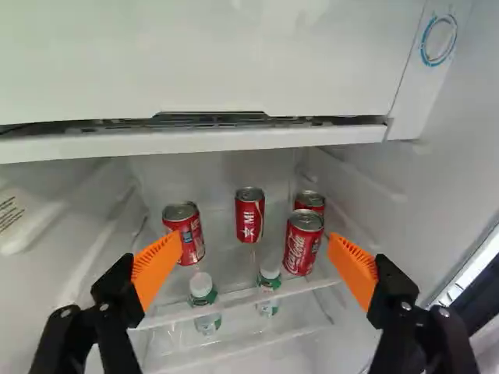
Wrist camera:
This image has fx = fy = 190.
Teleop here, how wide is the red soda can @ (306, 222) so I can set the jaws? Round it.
2 inches
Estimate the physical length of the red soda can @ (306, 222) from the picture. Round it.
4 inches
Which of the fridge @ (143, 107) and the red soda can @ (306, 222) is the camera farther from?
the red soda can
